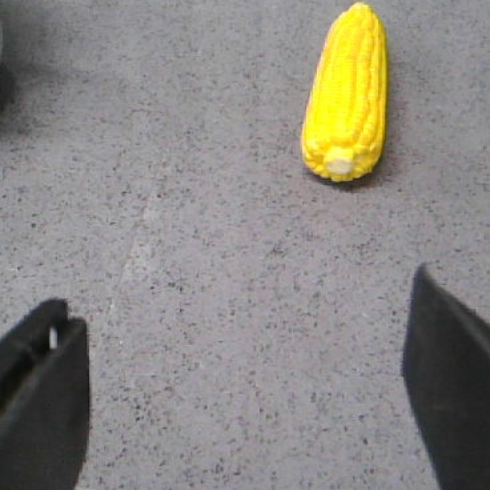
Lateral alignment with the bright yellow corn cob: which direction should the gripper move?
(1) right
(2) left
1
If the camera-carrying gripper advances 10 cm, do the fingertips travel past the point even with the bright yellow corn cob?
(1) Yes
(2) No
2
